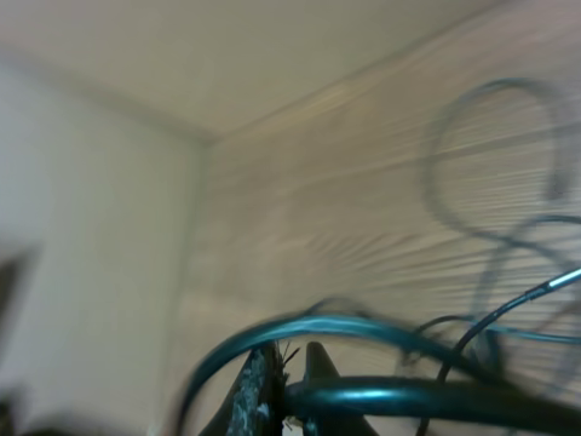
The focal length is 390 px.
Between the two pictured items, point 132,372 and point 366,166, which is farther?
point 132,372

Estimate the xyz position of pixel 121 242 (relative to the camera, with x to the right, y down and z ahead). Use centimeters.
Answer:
(-38.3, 5.6, 90.1)

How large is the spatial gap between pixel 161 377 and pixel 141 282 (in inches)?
8.82

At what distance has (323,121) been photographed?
0.637 m

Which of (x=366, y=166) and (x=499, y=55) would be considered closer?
(x=499, y=55)

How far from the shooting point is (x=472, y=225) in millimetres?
388

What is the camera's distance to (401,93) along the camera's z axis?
0.512 meters

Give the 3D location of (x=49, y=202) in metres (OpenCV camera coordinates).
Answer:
(-0.498, -0.031, 0.819)

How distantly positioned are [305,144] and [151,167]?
17.86 inches

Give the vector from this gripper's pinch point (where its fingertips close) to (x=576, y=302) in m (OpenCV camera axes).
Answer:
(0.224, 0.032, 0.207)

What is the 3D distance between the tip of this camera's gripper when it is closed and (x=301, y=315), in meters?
0.483

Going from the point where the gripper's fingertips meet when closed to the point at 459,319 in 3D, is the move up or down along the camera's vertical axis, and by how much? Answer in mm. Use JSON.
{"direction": "down", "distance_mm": 64}

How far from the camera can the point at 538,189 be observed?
0.345m

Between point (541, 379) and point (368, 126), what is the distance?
364mm

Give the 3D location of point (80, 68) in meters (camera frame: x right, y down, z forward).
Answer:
(-0.398, -0.284, 0.749)

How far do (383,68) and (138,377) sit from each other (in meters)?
0.815

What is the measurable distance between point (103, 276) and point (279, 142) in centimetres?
49.3

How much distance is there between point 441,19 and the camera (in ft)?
1.526

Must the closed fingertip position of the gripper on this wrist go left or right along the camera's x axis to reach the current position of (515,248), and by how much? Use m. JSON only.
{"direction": "right", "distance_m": 0.202}

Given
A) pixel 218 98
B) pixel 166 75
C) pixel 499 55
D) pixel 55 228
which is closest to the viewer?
pixel 499 55

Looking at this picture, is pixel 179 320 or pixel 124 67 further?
pixel 179 320

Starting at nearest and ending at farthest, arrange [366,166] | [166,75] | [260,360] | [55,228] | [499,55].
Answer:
[260,360], [499,55], [366,166], [166,75], [55,228]

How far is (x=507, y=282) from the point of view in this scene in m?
0.348

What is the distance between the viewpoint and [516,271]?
1.129 feet

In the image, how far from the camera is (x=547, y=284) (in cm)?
32.2

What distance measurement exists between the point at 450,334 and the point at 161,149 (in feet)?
2.604

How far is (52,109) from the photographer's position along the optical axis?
0.820m
